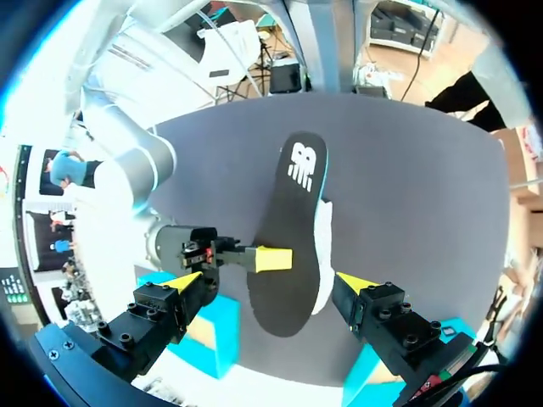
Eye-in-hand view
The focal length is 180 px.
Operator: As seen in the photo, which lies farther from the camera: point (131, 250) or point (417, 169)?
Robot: Point (417, 169).
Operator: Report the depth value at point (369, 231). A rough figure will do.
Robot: Somewhere near 385 millimetres.
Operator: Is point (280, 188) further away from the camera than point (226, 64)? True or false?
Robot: false
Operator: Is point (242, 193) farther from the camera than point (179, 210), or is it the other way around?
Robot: Point (179, 210) is deeper.
